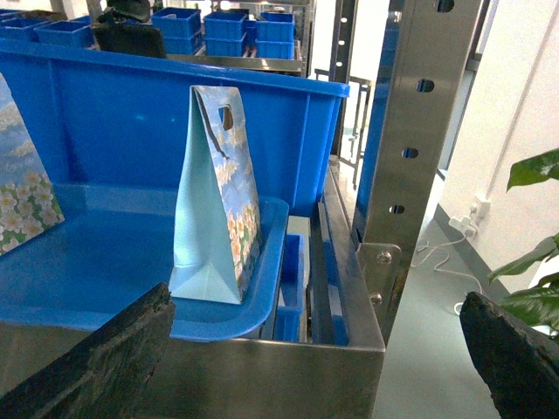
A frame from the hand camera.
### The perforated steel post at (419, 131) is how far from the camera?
25.9 centimeters

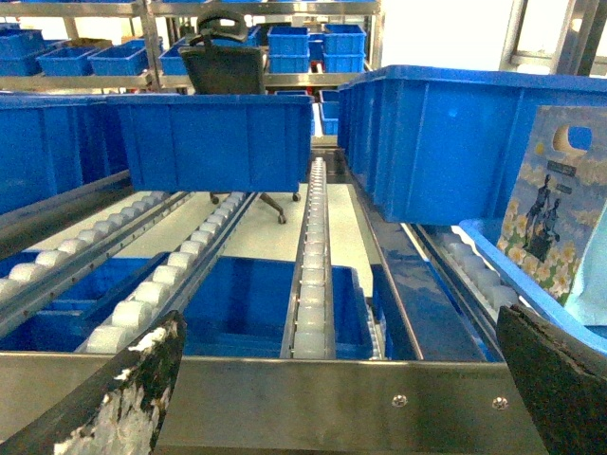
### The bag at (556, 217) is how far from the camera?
29.3 centimeters

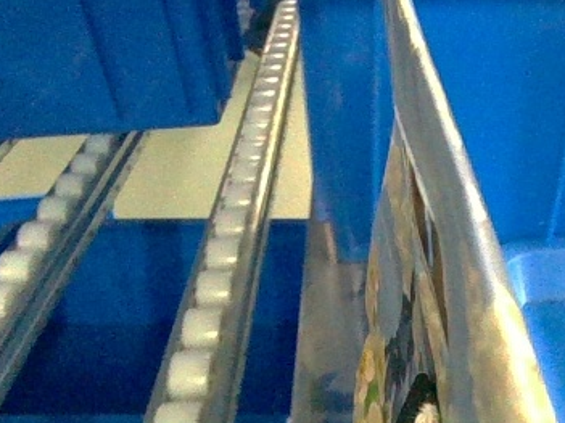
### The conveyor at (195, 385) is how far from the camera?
35.2 centimeters

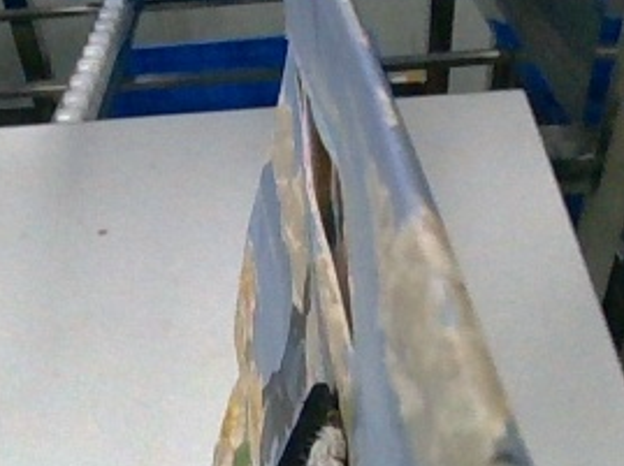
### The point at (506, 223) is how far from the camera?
57.1 centimeters

